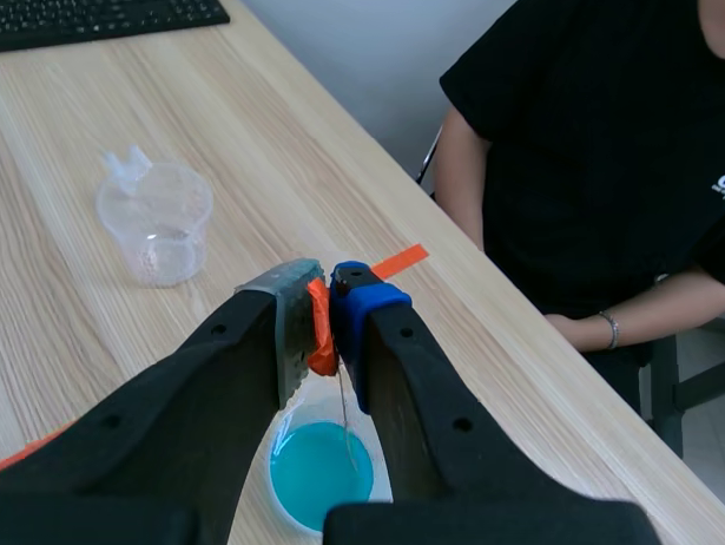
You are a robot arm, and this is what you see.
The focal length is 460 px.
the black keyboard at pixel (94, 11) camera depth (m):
0.64
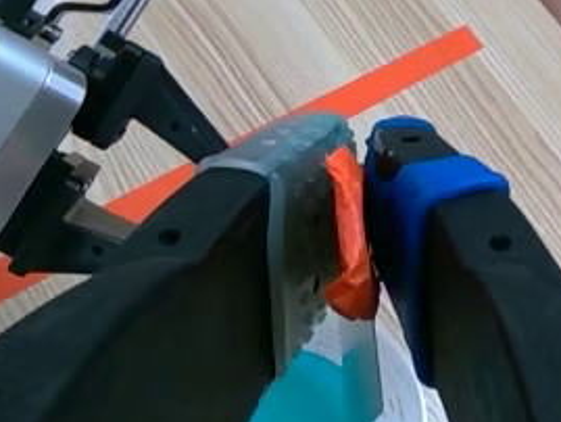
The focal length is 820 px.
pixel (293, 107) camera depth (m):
0.47
